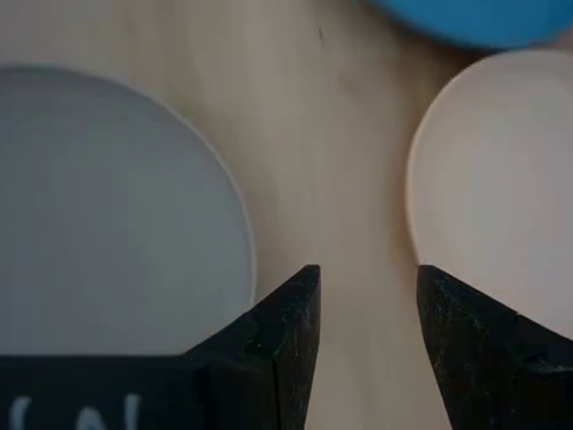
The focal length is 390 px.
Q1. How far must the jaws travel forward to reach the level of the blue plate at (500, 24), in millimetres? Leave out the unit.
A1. 163

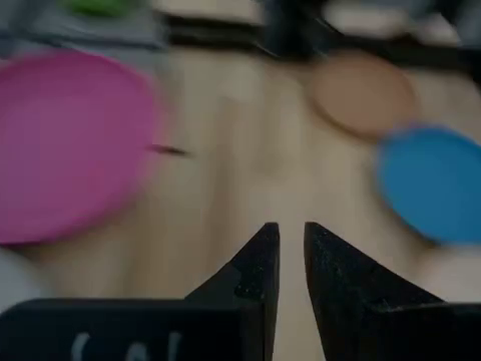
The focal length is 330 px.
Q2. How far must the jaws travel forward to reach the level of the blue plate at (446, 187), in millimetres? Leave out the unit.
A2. 346

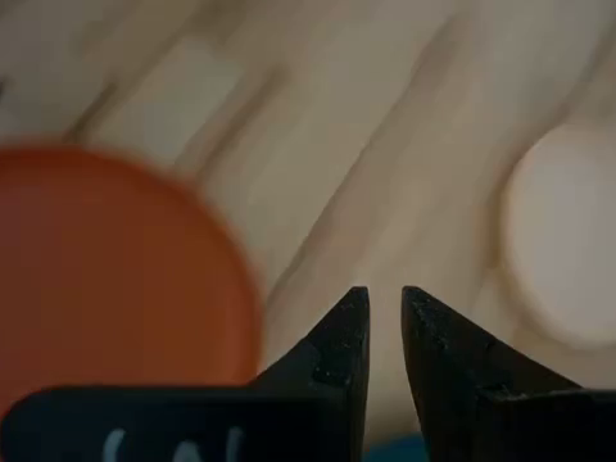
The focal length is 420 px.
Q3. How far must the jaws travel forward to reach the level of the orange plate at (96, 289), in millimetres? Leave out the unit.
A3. 99

